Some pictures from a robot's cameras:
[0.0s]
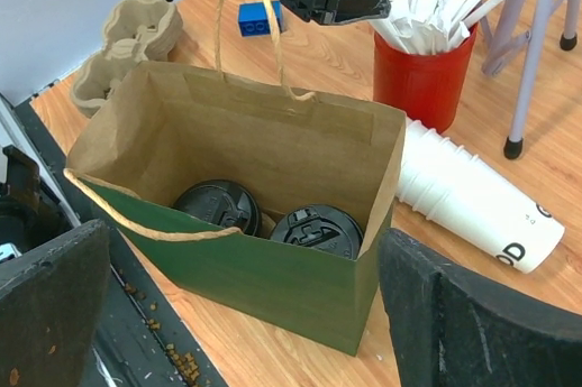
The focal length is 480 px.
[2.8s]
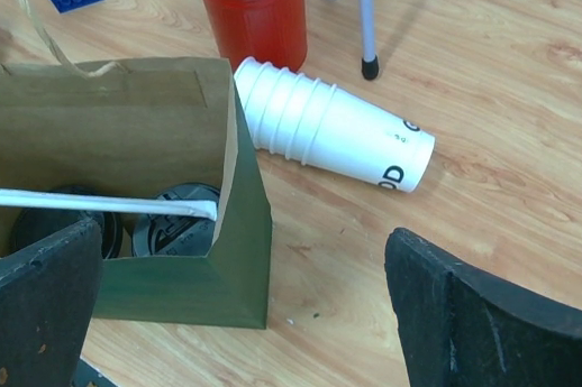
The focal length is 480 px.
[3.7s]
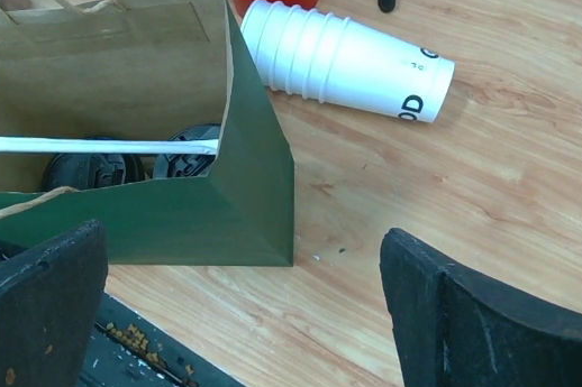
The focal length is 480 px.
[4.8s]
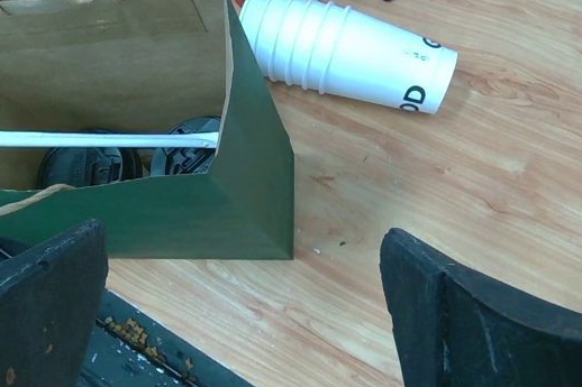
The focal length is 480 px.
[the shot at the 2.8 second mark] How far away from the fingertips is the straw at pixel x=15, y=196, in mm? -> About 215mm
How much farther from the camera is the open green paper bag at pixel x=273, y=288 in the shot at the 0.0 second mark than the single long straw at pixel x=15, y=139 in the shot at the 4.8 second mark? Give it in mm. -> 86mm
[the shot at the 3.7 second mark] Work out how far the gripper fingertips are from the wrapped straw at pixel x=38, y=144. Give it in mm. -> About 224mm
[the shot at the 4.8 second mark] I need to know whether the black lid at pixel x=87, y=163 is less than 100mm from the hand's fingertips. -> No
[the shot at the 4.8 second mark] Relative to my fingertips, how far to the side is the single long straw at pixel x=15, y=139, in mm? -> 151mm left
